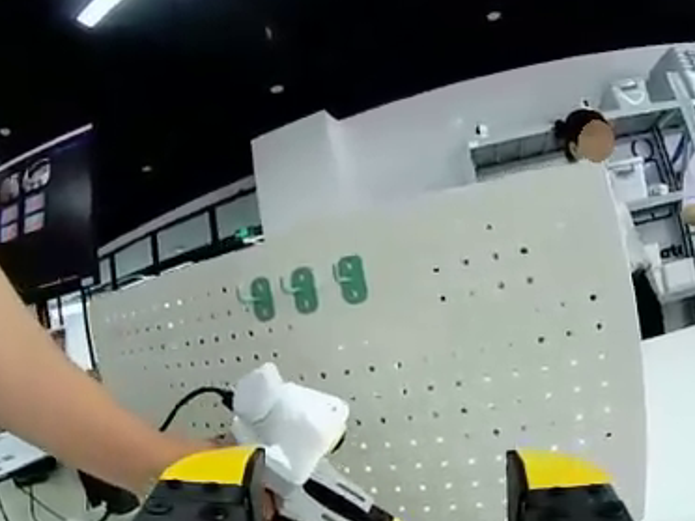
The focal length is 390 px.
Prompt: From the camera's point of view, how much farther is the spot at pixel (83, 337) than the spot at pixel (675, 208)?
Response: ~2.86 metres.

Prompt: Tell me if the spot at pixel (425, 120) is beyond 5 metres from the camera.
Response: No.

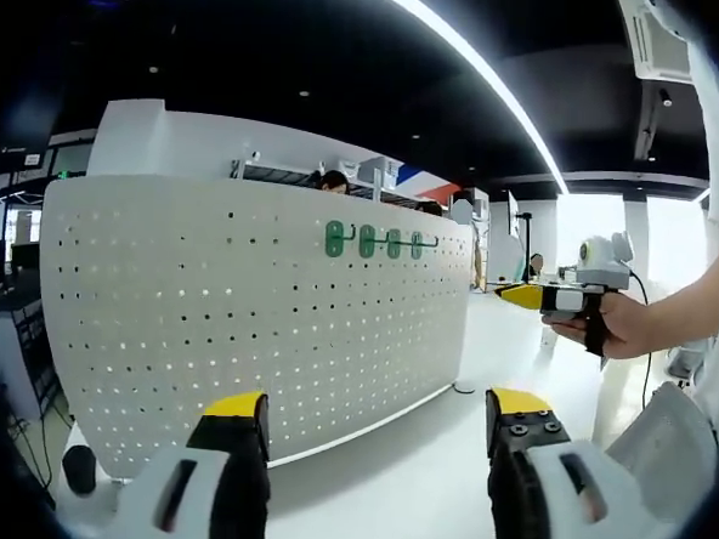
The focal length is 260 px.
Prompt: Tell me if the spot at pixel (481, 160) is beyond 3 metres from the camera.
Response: Yes.

